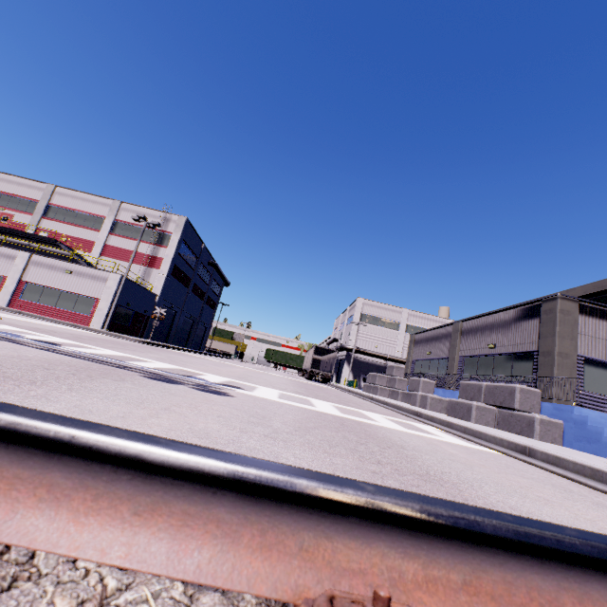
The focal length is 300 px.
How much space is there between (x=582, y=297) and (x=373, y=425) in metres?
24.3

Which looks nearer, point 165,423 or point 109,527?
point 109,527

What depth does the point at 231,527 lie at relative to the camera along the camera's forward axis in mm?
595

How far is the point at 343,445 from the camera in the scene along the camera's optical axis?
3213 millimetres

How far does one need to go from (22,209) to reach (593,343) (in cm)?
5260

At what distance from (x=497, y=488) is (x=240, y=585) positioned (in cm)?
332

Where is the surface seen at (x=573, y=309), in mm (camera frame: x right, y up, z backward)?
(12225, -279, -13750)

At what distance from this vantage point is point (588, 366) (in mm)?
13578

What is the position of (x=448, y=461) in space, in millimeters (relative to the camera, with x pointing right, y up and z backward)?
(1783, -1947, -3742)

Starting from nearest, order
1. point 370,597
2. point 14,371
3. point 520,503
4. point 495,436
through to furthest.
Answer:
1. point 370,597
2. point 520,503
3. point 14,371
4. point 495,436

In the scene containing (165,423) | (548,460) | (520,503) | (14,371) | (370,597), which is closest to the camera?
(370,597)

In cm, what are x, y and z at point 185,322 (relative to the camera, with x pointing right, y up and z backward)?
(-1776, -292, -4566)

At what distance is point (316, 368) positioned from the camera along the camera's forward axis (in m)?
49.0

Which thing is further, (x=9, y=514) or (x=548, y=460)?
(x=548, y=460)

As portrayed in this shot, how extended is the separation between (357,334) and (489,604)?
4759 cm

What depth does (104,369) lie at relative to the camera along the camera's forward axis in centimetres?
460

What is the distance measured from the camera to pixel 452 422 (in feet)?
28.4

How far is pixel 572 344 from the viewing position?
44.0 feet

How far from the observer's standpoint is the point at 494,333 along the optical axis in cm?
1797

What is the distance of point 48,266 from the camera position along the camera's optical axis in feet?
86.1

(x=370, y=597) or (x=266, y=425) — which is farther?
(x=266, y=425)

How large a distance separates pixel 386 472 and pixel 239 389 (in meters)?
4.42

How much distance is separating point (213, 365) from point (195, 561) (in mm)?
14980
